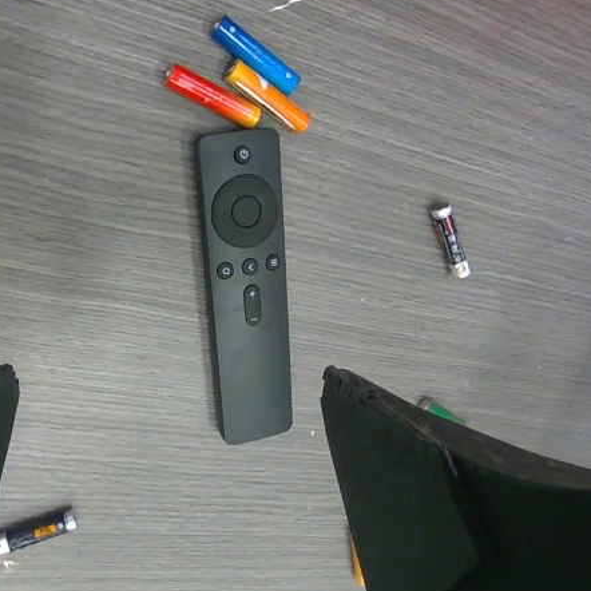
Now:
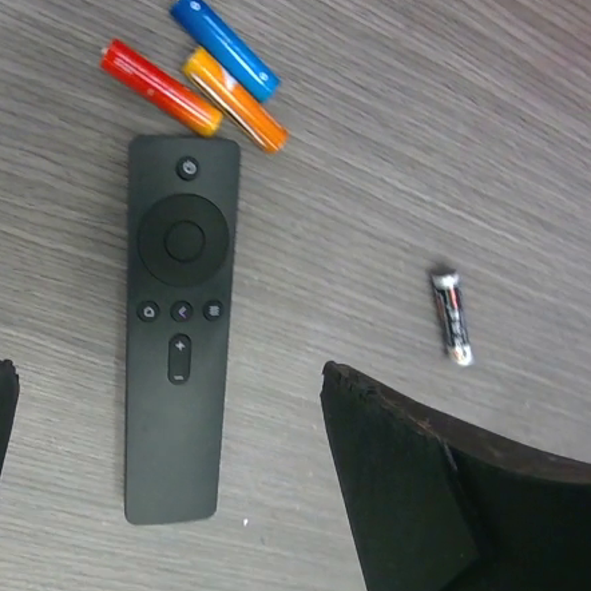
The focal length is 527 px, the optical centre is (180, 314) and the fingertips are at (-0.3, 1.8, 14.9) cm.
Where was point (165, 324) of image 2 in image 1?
[239, 278]
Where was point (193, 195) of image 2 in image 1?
[248, 175]
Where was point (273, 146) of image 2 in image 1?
[301, 128]
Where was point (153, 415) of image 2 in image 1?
[237, 353]
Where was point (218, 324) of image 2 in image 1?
[278, 272]
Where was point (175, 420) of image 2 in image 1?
[254, 355]
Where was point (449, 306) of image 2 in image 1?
[447, 232]
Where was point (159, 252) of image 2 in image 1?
[228, 223]
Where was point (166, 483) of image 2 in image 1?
[252, 407]
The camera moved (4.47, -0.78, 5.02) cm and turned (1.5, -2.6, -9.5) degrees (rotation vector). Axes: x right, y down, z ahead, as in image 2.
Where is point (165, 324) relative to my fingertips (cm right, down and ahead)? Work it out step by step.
In image 1: (239, 278)
Lens distortion: small
Corrected for the turn = (239, 278) rotated by (-1.5, 2.6, 9.5) degrees = (267, 304)
Parallax in x = 267 - 165 = 102 px
Pixels from centre = 267 - 180 = 87 px
Depth = (focal length × move right - pixels from centre × move ahead) / parallax = (527 × 4.47 - 87 × 5.02) / 102 = (2355.69 - 436.74) / 102 = 1918.95 / 102 = 18.8 cm
Right of the camera = (x - centre x) × depth / focal length = (165 - 180) × 18.8 / 527 = -0.5 cm
Down from the camera = (y - centre y) × depth / focal length = (324 - 314) × 18.8 / 527 = 0.4 cm
From the fingertips = (right, down, depth) - fingertips = (-0.5, 0.4, 18.8) - (-0.3, 1.8, 14.9) = (-0.2, -1.4, 3.9) cm
Between the fingers? no
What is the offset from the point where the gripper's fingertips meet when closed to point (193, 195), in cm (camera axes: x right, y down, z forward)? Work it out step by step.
In image 1: (248, 175)
Lens distortion: small
Corrected for the turn = (248, 175) rotated by (-1.5, 2.6, 9.5) degrees = (293, 204)
Parallax in x = 293 - 193 = 100 px
Pixels from centre = 293 - 180 = 113 px
Depth = (focal length × move right - pixels from centre × move ahead) / parallax = (527 × 4.47 - 113 × 5.02) / 100 = (2355.69 - 567.26) / 100 = 1788.43 / 100 = 17.9 cm
Right of the camera = (x - centre x) × depth / focal length = (193 - 180) × 17.9 / 527 = 0.4 cm
Down from the camera = (y - centre y) × depth / focal length = (195 - 314) × 17.9 / 527 = -4.0 cm
From the fingertips = (right, down, depth) - fingertips = (0.4, -4.0, 17.9) - (-0.3, 1.8, 14.9) = (0.7, -5.8, 3.0) cm
Between the fingers? no
